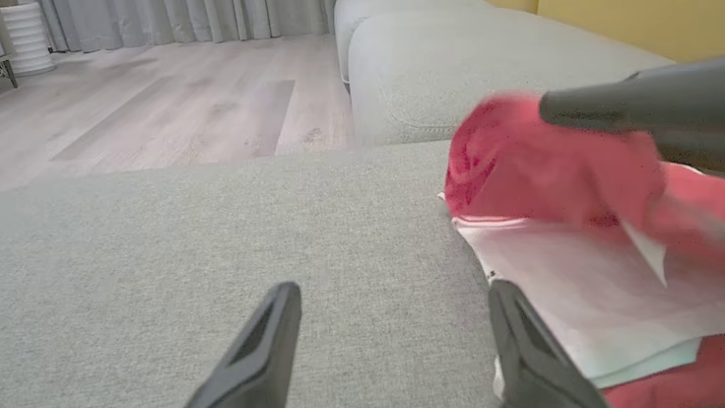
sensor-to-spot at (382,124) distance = 69.6 centimeters
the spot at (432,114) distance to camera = 64.2 centimeters
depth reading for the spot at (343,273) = 25.5 centimeters
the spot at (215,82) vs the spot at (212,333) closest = the spot at (212,333)
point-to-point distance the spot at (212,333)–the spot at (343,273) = 7.2 centimeters
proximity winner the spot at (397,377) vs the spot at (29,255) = the spot at (397,377)
